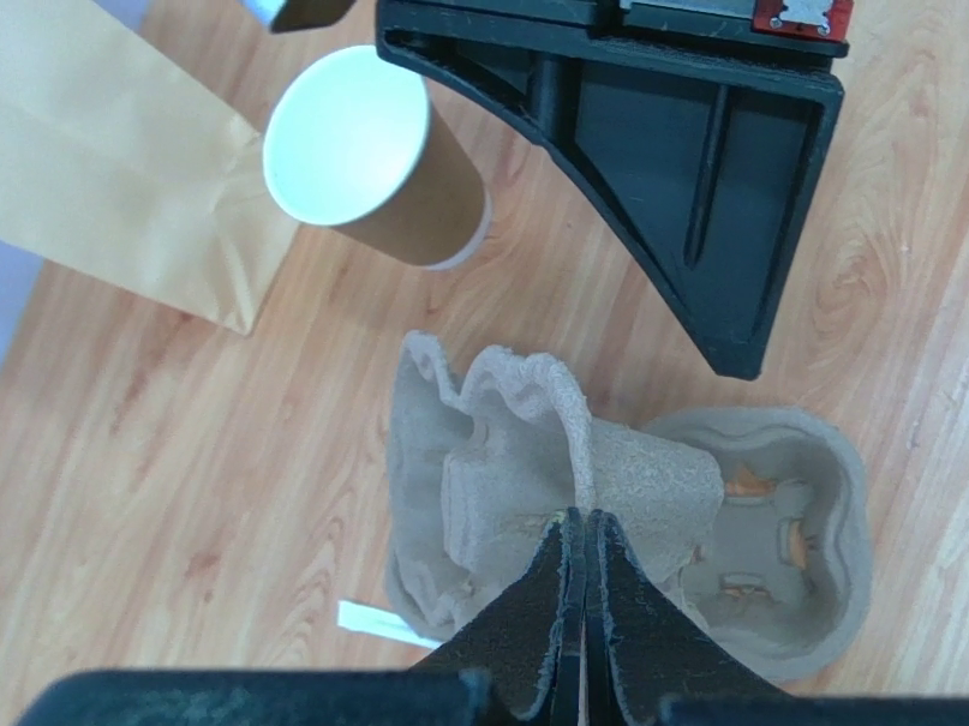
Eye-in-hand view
### Does the outer cup @ x=370, y=172 have a width larger than 2in?
yes

### Estimate the distance between the camera and the outer cup @ x=370, y=172. Tell me briefly.
13.7in from the camera.

### How far away does the inner cup @ x=348, y=124 sit from the point where this was shot? Tell me briefly.
14.1in from the camera.

### Please tell me how long the outer cup @ x=370, y=172 is. Tell me briefly.
4.6in, roughly.

